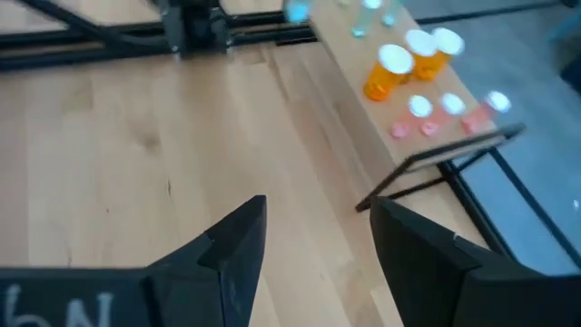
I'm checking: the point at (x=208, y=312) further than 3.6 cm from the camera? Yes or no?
Yes

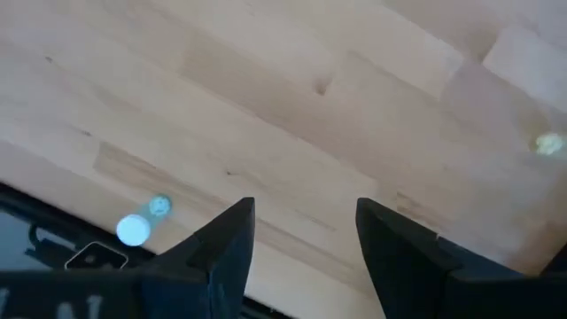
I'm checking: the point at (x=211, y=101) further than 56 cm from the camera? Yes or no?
No

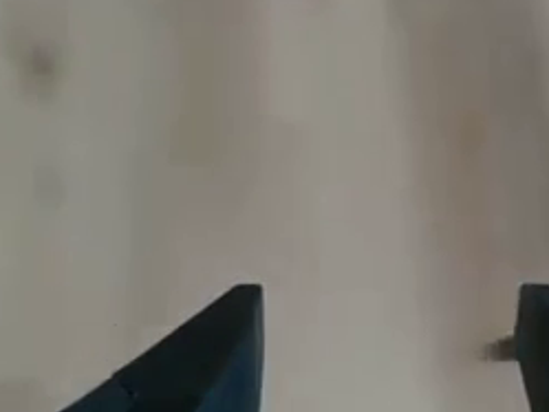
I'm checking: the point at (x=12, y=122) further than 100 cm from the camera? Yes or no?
No

